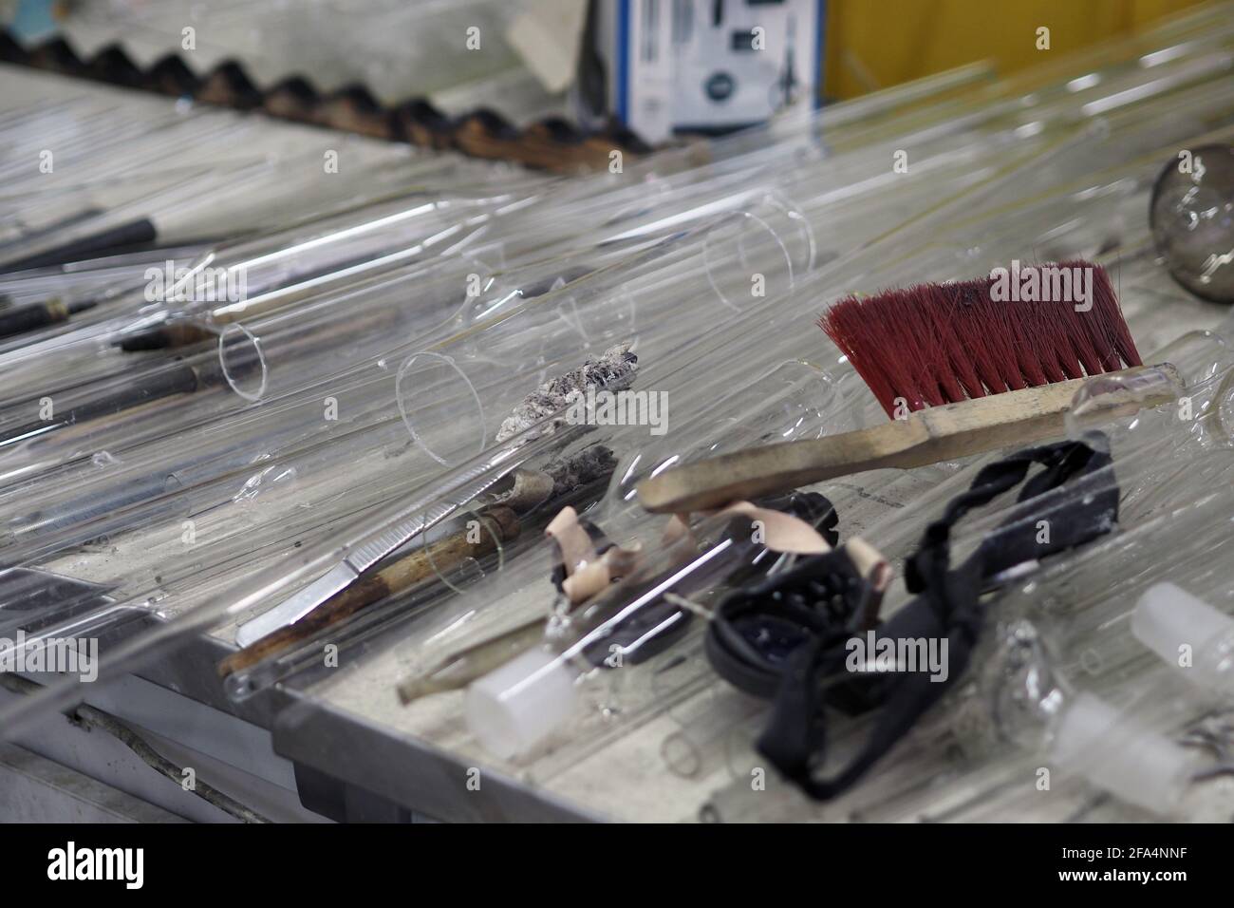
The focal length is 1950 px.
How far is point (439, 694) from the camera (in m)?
0.832
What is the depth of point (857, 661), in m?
0.776
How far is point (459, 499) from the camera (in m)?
0.921
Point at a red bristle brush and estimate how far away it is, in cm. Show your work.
Location: (942, 381)
Edges: (642, 500), (1119, 311)
Span in pixels = sqrt((1119 - 642)^2 + (500 - 311)^2) = 513 px
Real span: about 25.2 cm
Distance from the camera = focal length * real span / span in pixels = 1950 * 25.2 / 513 = 95.8 cm
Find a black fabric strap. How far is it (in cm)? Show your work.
Location: (930, 616)
Edges: (780, 769), (1091, 448)
Span in pixels = sqrt((1091 - 780)^2 + (769 - 448)^2) = 447 px
Real span: about 18.0 cm
Distance from the camera = focal length * real span / span in pixels = 1950 * 18.0 / 447 = 78.5 cm
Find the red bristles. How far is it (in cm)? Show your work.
Location: (983, 333)
Edges: (840, 349), (1122, 319)
Span in pixels = sqrt((1122 - 840)^2 + (349 - 319)^2) = 284 px
Real span: about 14.1 cm
Distance from the camera = focal length * real span / span in pixels = 1950 * 14.1 / 284 = 96.8 cm
